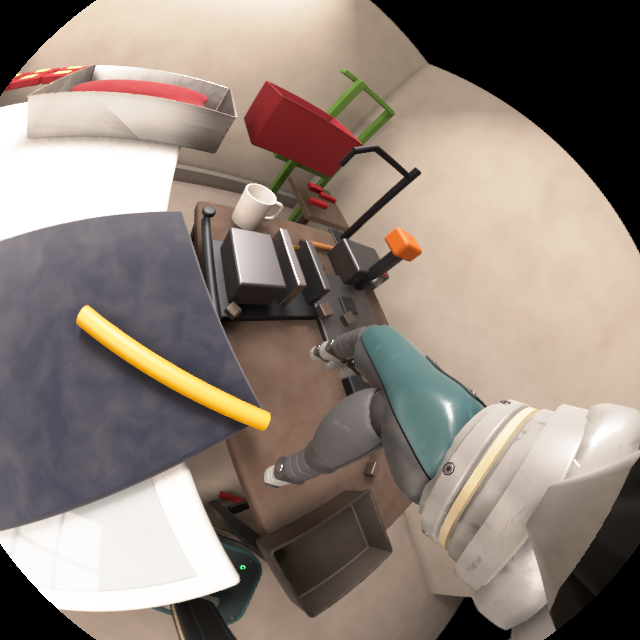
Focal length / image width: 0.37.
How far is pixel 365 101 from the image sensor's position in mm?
1215

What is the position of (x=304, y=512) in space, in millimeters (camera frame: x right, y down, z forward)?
(-25, 315, 295)

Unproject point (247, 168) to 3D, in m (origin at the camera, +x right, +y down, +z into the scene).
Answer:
(-0.578, -1.209, 1.549)

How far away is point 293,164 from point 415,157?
0.766 meters

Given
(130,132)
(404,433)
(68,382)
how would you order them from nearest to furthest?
1. (404,433)
2. (68,382)
3. (130,132)

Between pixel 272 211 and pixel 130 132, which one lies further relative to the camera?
pixel 272 211

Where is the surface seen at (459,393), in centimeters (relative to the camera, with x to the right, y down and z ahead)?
(5.0, 2.6, 7.2)

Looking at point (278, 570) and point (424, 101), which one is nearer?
point (278, 570)

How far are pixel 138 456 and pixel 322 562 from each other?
344 millimetres

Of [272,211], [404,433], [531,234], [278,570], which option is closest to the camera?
[404,433]

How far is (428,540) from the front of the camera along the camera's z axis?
1.013 meters

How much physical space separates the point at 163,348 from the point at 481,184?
1420mm

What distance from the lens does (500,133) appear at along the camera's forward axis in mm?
716

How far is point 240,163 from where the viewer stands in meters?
1.481

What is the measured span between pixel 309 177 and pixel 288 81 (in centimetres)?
93.2

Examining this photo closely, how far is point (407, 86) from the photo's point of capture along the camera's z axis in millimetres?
1053

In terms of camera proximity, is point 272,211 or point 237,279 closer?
point 237,279

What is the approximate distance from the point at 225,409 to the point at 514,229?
1288mm

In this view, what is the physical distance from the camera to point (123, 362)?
0.197 m

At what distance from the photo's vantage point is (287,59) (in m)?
0.797

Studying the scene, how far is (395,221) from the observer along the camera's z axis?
1.298m

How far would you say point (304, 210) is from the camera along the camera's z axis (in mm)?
1149

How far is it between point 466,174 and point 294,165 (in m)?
1.015
